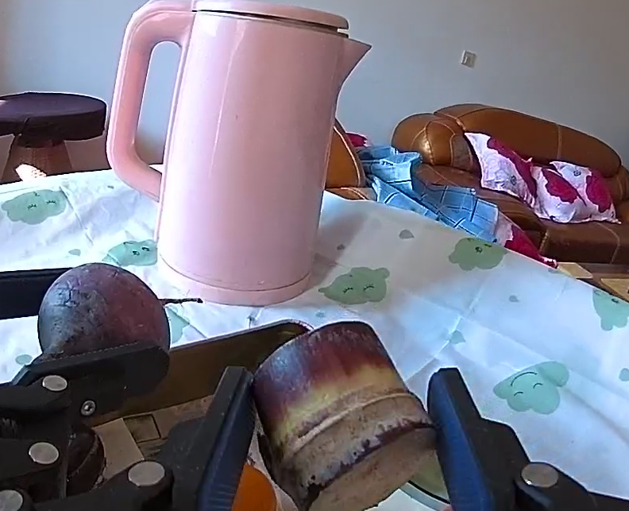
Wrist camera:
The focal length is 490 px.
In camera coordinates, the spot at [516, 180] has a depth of 225.5 centimetres.
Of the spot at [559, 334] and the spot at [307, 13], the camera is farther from the spot at [559, 334].
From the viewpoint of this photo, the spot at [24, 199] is 40.6 centimetres away.
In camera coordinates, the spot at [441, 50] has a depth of 260.4 centimetres.
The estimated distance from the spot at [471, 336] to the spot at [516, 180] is 212.0 centimetres.
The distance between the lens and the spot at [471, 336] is 37.4 centimetres.
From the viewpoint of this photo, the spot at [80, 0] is 188.7 centimetres away.
